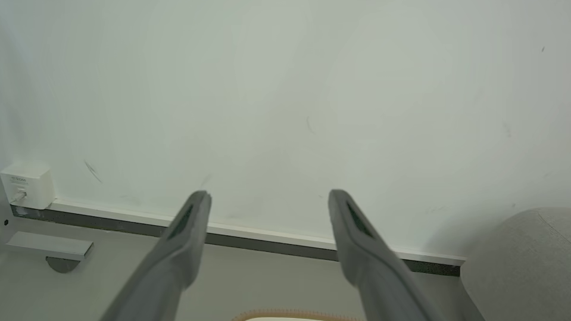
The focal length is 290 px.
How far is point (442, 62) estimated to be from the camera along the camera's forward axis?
581 mm

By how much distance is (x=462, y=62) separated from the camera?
0.583 meters

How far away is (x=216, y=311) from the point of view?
1.927ft

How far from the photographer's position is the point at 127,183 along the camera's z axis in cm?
66.4

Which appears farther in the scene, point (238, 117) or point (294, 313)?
point (238, 117)

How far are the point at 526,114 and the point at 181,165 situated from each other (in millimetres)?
751

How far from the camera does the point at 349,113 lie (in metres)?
0.617

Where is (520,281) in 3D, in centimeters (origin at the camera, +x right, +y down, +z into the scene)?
(43.4, 22.4, 54.3)

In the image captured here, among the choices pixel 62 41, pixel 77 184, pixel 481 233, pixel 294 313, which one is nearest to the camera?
pixel 294 313

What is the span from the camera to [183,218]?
89mm

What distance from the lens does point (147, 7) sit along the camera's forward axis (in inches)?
19.87

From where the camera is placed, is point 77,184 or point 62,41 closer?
point 62,41

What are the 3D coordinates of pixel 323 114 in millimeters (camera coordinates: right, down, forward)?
(76, -96, 615)

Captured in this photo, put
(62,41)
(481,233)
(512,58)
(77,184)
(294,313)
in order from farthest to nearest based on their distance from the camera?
(481,233) → (77,184) → (512,58) → (62,41) → (294,313)

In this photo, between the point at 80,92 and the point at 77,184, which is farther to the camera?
the point at 77,184

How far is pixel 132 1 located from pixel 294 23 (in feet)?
0.951

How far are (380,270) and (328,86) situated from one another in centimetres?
54.8

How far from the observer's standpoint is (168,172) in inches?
25.84

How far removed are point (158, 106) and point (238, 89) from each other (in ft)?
0.563

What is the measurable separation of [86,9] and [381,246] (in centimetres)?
64.1

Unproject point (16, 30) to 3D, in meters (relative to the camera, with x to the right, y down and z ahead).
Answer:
(-0.507, -0.248, 0.502)

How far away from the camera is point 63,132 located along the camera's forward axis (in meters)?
0.596

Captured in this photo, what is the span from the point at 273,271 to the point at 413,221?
1.245ft
